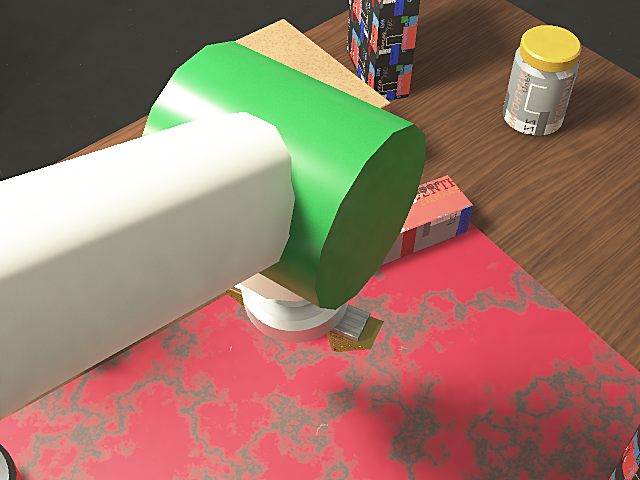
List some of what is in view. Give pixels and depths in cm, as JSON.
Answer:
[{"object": "jar", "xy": [542, 80], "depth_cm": 84.4}]

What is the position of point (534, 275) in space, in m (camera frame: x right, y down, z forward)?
(0.186, 0.031, 0.787)

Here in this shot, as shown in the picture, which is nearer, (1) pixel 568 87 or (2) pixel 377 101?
(2) pixel 377 101

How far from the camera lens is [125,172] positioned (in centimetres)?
35.2

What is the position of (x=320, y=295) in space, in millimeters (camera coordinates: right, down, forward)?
(0, 27, 436)

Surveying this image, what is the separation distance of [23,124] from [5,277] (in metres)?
1.92

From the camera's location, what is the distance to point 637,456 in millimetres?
586

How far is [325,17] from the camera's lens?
2386 mm

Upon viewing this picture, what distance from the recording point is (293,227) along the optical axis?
1.359 feet

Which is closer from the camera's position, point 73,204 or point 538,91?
point 73,204

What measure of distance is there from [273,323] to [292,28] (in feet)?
1.33

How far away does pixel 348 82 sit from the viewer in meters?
0.82

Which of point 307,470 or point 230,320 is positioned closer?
point 307,470

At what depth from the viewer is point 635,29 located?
2.38 meters

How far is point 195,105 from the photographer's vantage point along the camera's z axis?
437 millimetres

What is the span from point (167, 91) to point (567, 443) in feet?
1.37

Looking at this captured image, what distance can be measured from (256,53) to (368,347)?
0.688 feet

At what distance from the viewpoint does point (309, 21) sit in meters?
2.37
